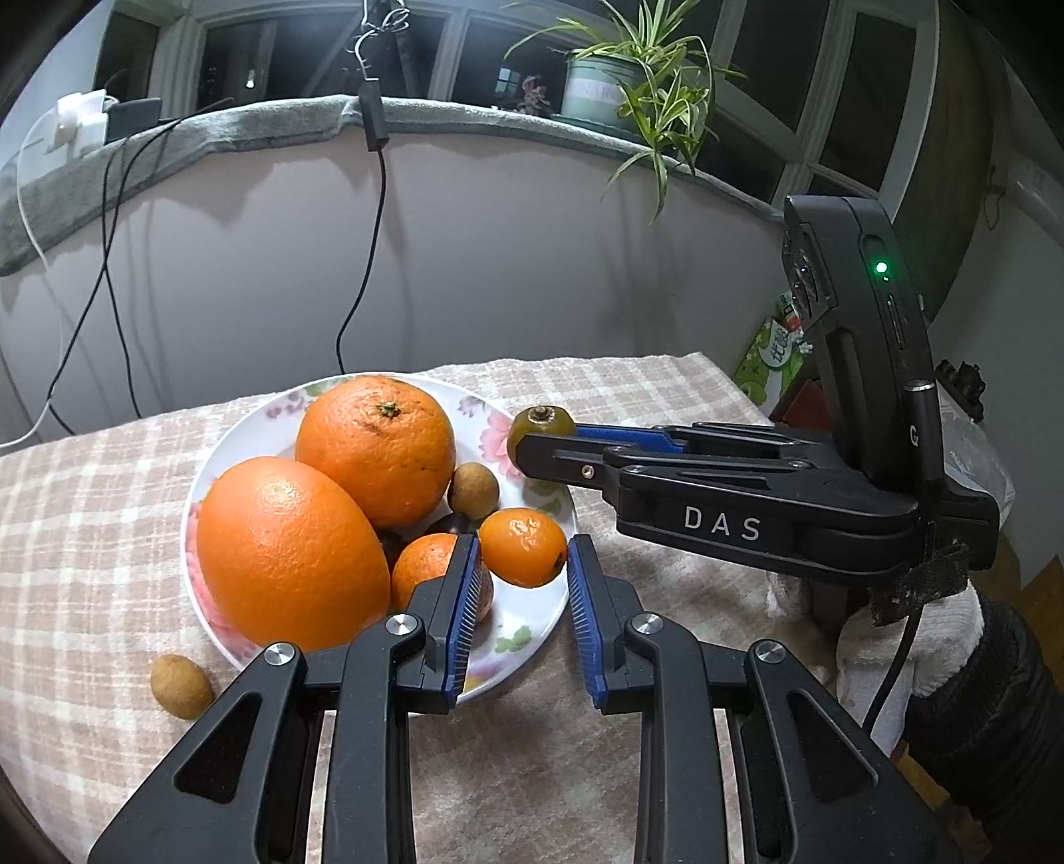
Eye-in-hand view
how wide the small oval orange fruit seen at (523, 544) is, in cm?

2.5cm

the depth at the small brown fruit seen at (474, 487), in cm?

18.1cm

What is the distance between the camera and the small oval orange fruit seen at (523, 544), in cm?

11.5cm

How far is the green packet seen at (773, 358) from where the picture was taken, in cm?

66.9cm

